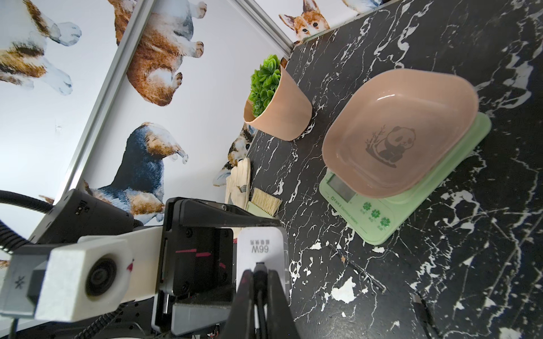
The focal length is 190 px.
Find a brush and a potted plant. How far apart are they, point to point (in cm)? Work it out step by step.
Brush: pixel (263, 200), depth ≈ 47.7 cm
Potted plant: pixel (278, 105), depth ≈ 38.0 cm
Difference in the image plane ≈ 19.5 cm
Depth difference = 47.7 − 38.0 = 9.7 cm
Straight-line distance = √(difference in the image plane² + depth difference²) = √(19.5² + 9.7²) = 21.8 cm
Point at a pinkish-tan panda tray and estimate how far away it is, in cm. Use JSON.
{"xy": [408, 115], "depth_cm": 24.3}
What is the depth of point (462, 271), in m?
0.191
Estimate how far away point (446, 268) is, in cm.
20.0
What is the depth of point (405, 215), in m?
0.226
